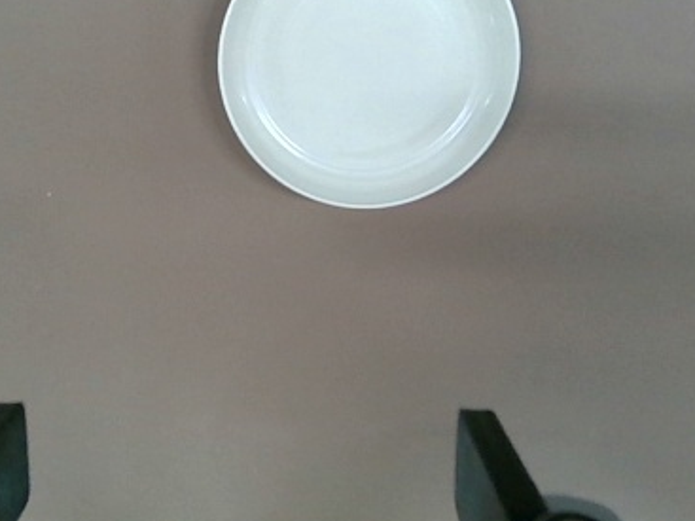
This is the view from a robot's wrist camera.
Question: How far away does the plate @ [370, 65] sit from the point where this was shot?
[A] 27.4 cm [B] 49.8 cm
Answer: B

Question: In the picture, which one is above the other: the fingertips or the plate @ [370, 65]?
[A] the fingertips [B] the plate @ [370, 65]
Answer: B

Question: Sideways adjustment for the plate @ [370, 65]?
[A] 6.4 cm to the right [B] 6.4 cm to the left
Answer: A

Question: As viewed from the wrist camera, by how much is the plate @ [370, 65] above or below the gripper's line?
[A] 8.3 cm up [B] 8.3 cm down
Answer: A

